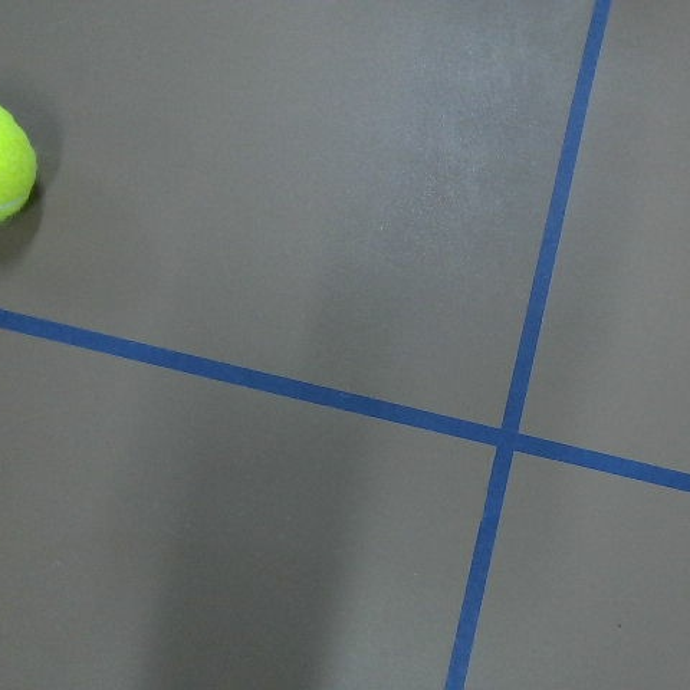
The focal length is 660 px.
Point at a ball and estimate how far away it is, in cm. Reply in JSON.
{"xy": [7, 164], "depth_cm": 32.7}
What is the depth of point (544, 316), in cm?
38.8
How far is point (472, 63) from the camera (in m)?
0.409
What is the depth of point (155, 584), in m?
0.347
